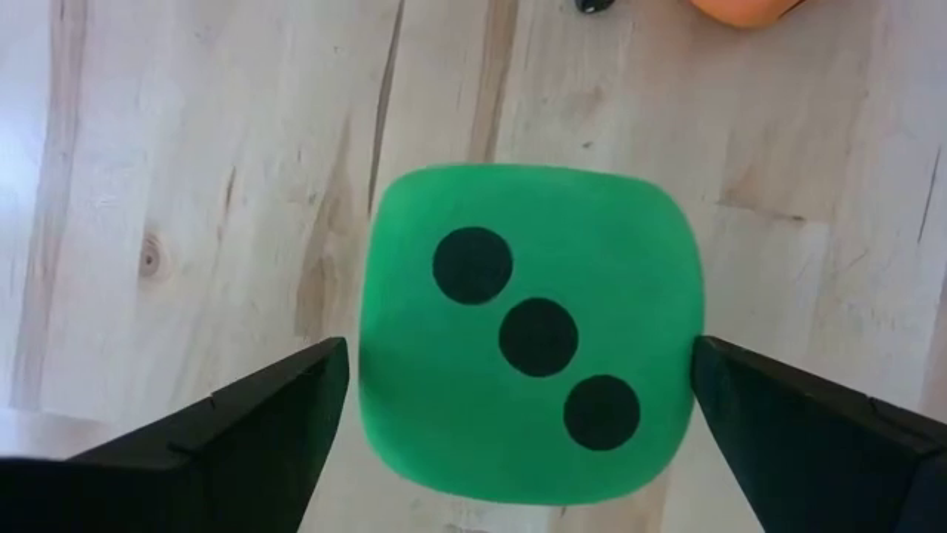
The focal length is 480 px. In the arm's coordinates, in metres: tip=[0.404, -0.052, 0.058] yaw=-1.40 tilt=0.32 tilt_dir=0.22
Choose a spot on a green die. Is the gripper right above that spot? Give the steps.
Green die: at (530, 351)
Spot straight below the gripper: (522, 354)
Error right in the image: about 0.001 m
Error up in the image: about 0.002 m
Image right, in the arm's axes = (cos(yaw), sin(yaw)) = (cos(-1.40), sin(-1.40)) = (0.170, -0.985)
Image up, in the arm's axes = (-sin(yaw), cos(yaw)) = (0.985, 0.170)
Move = error right * image right + error up * image up = 0.001 * (0.170, -0.985) + 0.002 * (0.985, 0.170) = (0.002, -0.001) m
Goal = tip + move = (0.404, -0.052) + (0.002, -0.001) = (0.406, -0.053) m
Length of the move = sqrt(0.002^2 + (-0.001)^2) = 0.002 m
Lined up (within 0.02 m)? 0.002 < 0.02, so yes
